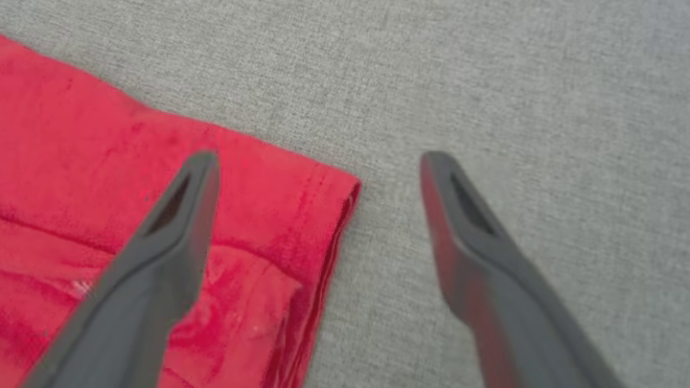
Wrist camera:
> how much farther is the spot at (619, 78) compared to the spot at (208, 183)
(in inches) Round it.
4 inches
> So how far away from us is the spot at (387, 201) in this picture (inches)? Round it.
8 inches
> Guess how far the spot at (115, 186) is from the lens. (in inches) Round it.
8 inches
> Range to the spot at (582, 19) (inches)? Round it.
9 inches
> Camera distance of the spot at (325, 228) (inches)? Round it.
7 inches
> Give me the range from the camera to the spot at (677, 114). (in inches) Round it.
8 inches
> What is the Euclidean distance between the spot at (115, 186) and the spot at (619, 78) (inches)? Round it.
8 inches
